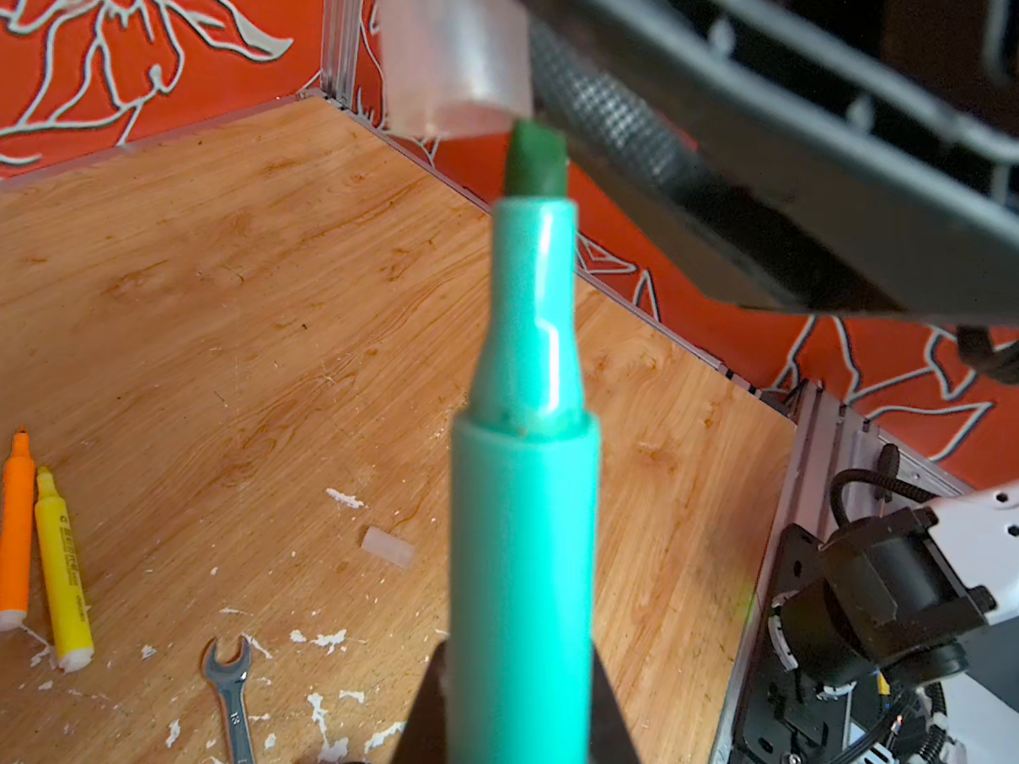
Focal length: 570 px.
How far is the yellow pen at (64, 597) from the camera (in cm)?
33.6
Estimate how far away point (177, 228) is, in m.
0.533
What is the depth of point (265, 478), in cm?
40.5
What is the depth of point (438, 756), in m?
0.071
